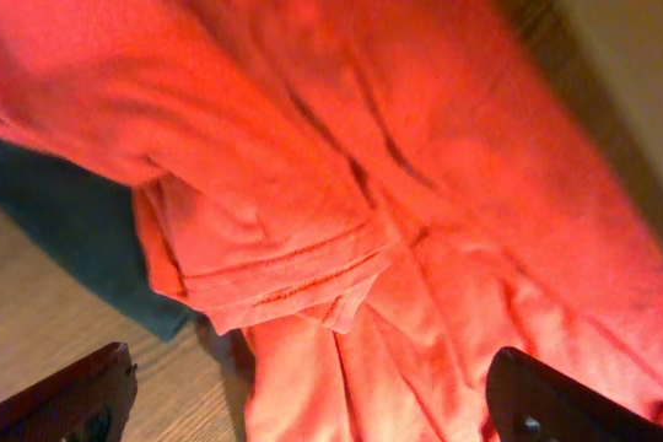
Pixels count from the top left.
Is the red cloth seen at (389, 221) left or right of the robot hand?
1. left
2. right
2. right

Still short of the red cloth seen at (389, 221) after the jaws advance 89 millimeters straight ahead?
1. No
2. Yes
2. Yes

